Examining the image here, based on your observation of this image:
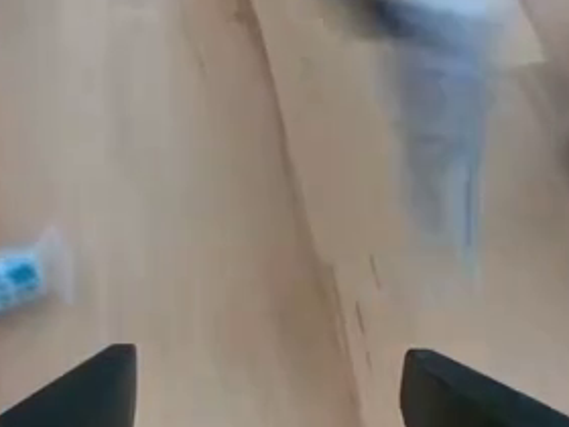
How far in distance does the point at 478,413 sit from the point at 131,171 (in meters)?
0.217

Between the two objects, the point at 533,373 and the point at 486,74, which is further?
the point at 486,74

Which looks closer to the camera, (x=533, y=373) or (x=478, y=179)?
(x=533, y=373)

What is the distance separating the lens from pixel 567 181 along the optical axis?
0.294 m

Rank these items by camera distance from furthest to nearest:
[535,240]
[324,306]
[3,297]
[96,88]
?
1. [96,88]
2. [535,240]
3. [324,306]
4. [3,297]

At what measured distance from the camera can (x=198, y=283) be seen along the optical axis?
25.0 cm

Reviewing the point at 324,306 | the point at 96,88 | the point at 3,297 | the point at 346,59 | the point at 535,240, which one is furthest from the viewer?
the point at 346,59

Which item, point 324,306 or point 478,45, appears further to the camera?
point 478,45

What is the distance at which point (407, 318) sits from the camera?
0.824 ft

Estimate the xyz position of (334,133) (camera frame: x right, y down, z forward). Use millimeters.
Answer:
(21, -35, 297)

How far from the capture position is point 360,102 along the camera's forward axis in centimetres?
30.8

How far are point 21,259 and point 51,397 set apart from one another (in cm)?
17.7

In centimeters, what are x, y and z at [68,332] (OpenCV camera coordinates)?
(-7.9, 4.3, 23.3)

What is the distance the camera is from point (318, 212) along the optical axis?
0.273 meters

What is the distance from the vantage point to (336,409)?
0.229 meters

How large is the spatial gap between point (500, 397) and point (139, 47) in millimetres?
269

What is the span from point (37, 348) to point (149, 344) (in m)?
0.040

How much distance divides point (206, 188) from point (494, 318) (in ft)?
0.405

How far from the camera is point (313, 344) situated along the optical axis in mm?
241

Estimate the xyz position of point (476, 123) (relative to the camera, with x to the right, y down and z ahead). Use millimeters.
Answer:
(84, -40, 308)

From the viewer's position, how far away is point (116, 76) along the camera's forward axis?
11.96 inches

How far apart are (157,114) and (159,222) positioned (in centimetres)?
5.7

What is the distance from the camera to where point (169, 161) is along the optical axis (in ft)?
0.917
